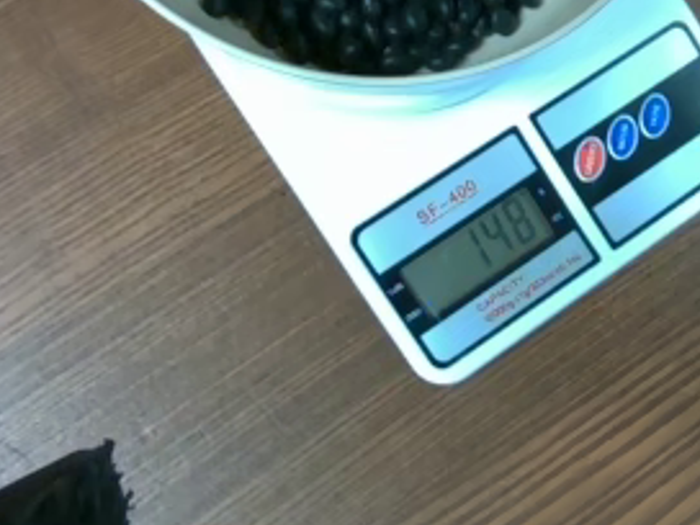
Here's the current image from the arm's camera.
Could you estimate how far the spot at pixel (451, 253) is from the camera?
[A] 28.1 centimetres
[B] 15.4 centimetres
[A]

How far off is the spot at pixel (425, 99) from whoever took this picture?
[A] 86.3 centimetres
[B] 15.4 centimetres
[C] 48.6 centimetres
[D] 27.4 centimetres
[D]

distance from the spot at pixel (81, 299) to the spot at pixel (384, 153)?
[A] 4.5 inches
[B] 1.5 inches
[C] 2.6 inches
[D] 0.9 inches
[A]

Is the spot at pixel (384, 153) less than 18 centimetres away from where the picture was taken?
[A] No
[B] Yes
[A]

